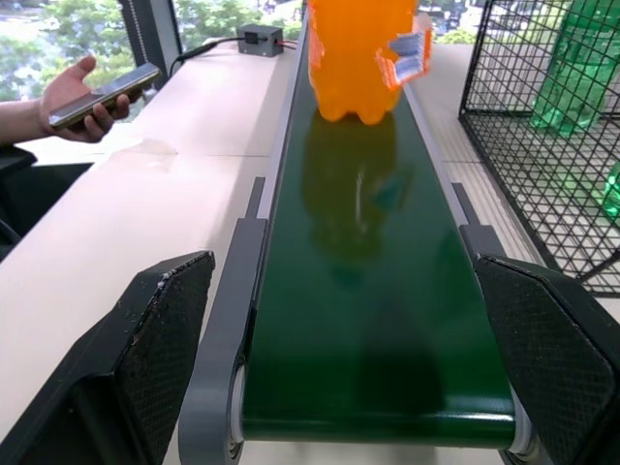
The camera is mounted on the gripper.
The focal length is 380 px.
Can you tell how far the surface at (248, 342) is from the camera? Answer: 126 millimeters.
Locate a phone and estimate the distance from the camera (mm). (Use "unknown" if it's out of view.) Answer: (106, 96), 523 millimeters
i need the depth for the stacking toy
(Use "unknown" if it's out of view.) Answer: unknown
